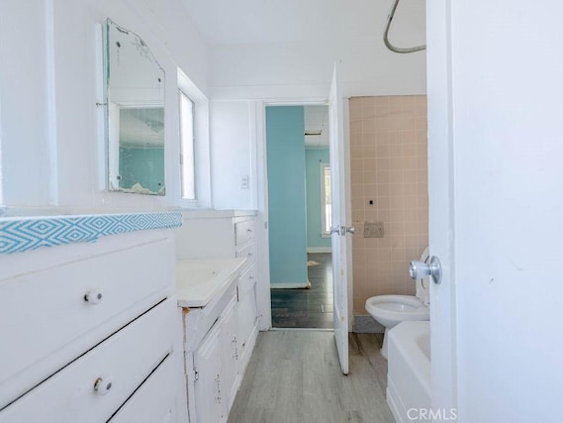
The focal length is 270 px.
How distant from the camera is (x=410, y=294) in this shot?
2.30 meters

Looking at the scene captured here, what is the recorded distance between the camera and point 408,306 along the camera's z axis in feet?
6.75

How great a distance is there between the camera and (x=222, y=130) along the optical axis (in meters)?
2.50

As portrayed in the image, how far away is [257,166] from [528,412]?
7.58 feet

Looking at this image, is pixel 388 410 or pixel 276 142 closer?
pixel 388 410

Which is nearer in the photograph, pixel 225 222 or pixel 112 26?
pixel 112 26

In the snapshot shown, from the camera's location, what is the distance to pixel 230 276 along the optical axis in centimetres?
114

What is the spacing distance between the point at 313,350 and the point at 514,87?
6.93ft

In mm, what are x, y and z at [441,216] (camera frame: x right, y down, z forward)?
(307, 9, 508)

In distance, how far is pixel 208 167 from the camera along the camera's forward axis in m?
2.47

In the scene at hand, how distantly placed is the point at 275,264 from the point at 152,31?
2.87 metres

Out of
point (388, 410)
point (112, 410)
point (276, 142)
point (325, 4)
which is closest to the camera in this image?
point (112, 410)

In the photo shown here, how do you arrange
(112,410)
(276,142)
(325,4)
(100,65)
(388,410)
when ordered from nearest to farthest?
(112,410) < (100,65) < (388,410) < (325,4) < (276,142)

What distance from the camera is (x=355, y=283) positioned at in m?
2.39

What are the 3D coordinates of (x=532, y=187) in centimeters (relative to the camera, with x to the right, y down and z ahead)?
(30, -3, 31)

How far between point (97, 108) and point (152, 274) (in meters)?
0.84

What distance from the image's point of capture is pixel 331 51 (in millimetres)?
2404

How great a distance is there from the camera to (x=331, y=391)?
5.19ft

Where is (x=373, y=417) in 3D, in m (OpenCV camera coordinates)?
(0.47, 1.05, 1.38)

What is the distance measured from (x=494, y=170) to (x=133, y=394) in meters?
0.81

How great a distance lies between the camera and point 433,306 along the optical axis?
56 centimetres

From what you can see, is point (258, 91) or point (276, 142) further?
point (276, 142)

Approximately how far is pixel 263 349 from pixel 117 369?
1722 mm
